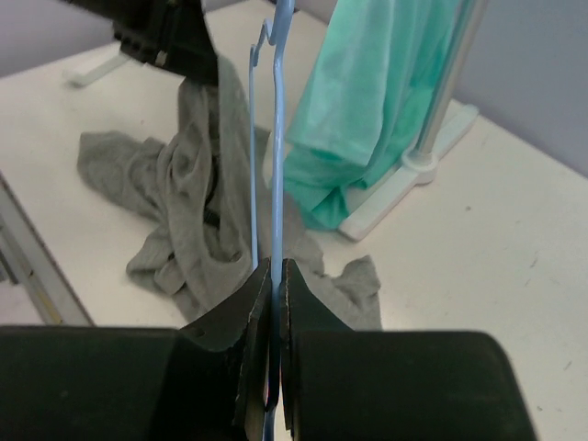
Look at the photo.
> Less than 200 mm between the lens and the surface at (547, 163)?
no
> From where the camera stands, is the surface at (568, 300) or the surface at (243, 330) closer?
surface at (243, 330)
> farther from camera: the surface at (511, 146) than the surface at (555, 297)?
yes
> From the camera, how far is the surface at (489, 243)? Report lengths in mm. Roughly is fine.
481
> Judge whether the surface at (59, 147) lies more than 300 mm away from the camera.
yes
